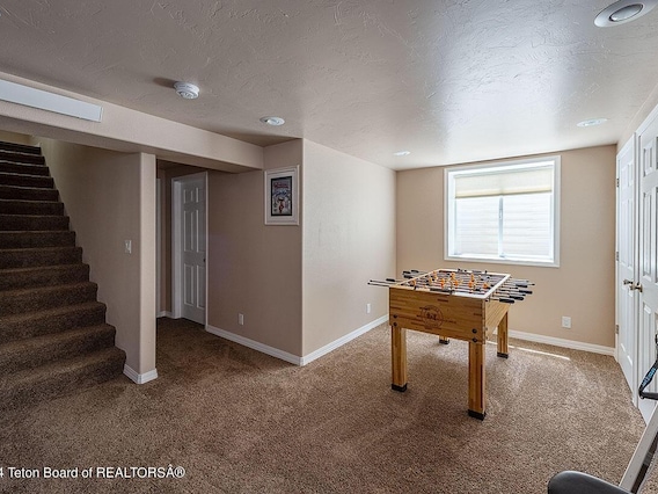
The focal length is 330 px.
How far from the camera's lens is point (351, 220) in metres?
4.05

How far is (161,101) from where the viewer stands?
2327 millimetres

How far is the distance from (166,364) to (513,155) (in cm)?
445

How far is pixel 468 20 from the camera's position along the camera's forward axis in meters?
1.42

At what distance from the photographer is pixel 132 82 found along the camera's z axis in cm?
203

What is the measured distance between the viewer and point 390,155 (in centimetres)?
400

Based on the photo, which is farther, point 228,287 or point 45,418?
point 228,287

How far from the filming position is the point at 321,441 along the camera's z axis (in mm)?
2136

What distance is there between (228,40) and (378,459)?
2391mm

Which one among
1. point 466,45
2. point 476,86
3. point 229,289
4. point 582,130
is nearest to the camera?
point 466,45

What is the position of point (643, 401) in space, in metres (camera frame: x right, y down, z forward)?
(2.25, 1.10, 2.36)

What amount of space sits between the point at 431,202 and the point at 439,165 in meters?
0.51

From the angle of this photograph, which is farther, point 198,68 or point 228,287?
point 228,287

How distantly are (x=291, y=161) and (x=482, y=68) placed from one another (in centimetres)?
197

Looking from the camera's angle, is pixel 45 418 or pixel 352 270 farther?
pixel 352 270

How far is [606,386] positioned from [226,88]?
3.79m

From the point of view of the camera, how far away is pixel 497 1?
1.30m

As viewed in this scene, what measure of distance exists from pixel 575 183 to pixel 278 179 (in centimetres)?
323

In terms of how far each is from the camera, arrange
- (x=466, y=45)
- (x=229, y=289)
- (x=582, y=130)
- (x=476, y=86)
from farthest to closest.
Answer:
(x=229, y=289) → (x=582, y=130) → (x=476, y=86) → (x=466, y=45)

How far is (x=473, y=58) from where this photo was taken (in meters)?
1.72

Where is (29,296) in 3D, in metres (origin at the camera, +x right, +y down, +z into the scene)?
(-2.75, 0.45, 3.10)

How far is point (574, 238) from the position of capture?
3.67 metres

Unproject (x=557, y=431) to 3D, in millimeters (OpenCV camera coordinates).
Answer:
(1530, 1234, 2212)
